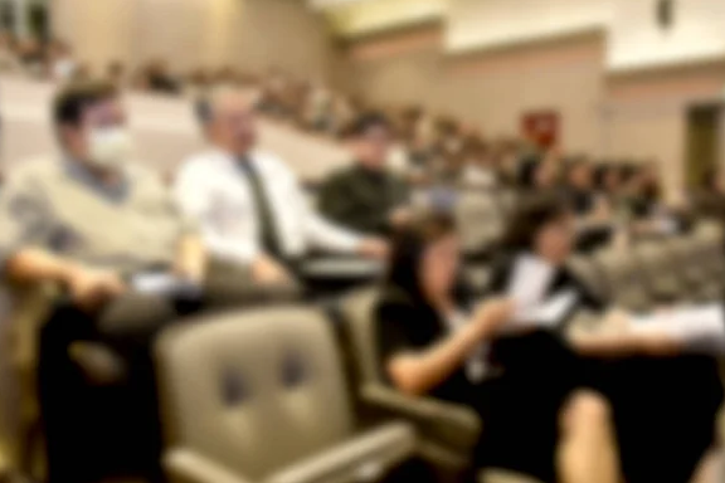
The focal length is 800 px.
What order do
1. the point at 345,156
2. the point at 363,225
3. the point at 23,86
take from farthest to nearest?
the point at 345,156 → the point at 23,86 → the point at 363,225

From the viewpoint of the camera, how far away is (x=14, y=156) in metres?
5.83

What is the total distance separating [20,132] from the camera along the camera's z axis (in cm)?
606

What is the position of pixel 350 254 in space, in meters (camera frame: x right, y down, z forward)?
(-0.03, 0.04, 2.23)

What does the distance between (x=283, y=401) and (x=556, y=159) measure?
4895 mm

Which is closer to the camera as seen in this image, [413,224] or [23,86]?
[413,224]

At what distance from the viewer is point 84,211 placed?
163 centimetres

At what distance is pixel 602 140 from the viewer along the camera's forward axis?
8243 millimetres

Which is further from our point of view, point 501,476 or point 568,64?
point 568,64

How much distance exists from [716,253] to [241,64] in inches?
349

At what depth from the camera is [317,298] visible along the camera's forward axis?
6.48ft

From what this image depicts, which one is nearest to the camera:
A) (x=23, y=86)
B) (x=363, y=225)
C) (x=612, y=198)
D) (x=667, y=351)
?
(x=667, y=351)

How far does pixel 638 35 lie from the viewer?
7.58 m

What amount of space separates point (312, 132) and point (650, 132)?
3.35 meters

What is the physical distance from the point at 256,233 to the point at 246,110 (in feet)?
1.07

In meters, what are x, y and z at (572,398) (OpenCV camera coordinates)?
(0.39, 0.29, 1.48)

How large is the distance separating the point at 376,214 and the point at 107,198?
1043 mm

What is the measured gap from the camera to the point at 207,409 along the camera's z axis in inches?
48.2

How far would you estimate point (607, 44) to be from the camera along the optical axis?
792 centimetres

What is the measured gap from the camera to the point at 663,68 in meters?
7.50

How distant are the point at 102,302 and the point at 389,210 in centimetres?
129

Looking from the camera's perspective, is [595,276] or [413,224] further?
[595,276]

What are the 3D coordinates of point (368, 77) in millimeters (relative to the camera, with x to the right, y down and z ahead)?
(88, -2539, 12297)
